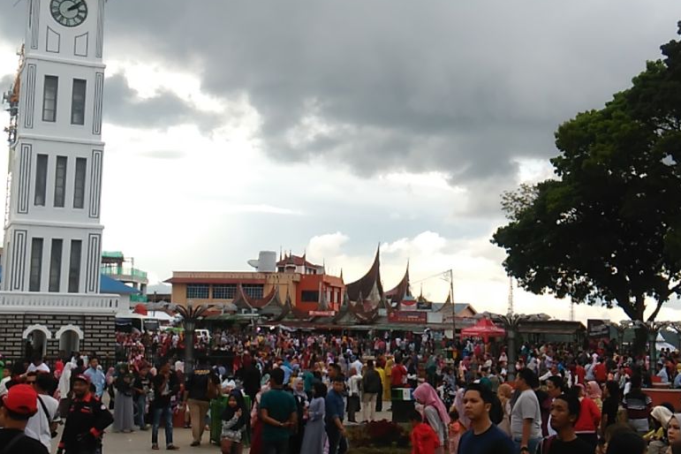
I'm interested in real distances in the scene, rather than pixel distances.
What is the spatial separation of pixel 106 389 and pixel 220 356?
5306 millimetres

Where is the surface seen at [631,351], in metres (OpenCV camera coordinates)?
(12.56, 5.36, 38.01)

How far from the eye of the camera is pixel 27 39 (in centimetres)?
3755

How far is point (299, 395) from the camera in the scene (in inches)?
531

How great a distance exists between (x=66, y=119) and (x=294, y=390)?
27.8 metres

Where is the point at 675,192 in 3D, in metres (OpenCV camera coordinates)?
(12.73, -1.33, 33.38)

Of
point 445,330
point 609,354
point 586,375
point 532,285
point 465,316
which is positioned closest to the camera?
point 586,375

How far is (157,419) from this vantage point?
1524 centimetres

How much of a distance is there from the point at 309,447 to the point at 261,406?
2743 millimetres

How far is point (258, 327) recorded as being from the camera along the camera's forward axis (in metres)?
51.5

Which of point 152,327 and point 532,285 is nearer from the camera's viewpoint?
point 532,285

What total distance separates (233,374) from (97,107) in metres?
20.1

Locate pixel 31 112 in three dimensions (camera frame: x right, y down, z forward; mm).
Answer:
(-13163, -4867, 36913)

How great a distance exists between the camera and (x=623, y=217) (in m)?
37.1

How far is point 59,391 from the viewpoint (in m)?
19.5

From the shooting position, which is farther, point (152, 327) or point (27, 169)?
point (152, 327)

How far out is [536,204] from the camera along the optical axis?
40.9 meters

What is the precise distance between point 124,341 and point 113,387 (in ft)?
88.2

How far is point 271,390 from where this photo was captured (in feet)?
33.4

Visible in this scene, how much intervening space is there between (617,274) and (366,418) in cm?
2243

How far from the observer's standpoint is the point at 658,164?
3411 cm

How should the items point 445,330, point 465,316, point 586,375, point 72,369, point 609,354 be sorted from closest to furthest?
point 72,369 → point 586,375 → point 609,354 → point 445,330 → point 465,316

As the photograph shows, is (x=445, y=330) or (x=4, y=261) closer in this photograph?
(x=4, y=261)
